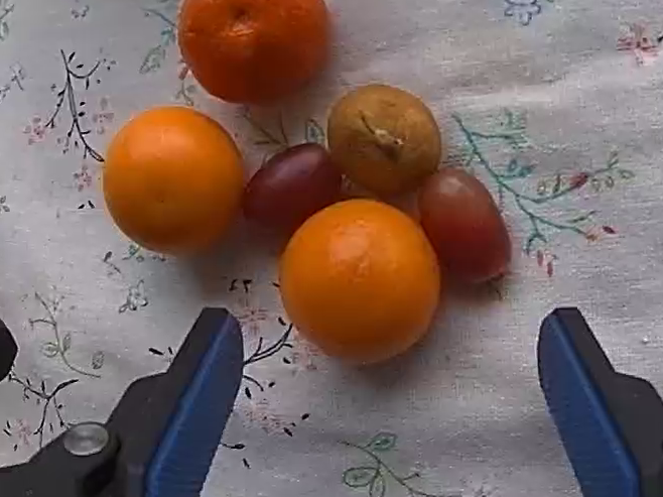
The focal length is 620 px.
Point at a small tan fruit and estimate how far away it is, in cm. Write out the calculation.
Pixel: (381, 129)
Endpoints: (351, 92), (417, 184)
Size in pixels = sqrt((417 - 351)^2 + (184 - 92)^2) = 113 px
True size ≈ 2.6 cm
Distance from the camera = focal length * true size / size in pixels = 620 * 2.6 / 113 = 14.3 cm
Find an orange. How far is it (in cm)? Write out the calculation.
Pixel: (359, 274)
Endpoints: (323, 209), (396, 354)
Size in pixels = sqrt((396 - 323)^2 + (354 - 209)^2) = 162 px
True size ≈ 3.4 cm
Distance from the camera = focal length * true size / size in pixels = 620 * 3.4 / 162 = 13.0 cm
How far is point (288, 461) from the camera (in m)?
0.153
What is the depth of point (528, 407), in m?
0.135
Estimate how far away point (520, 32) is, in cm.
14.9
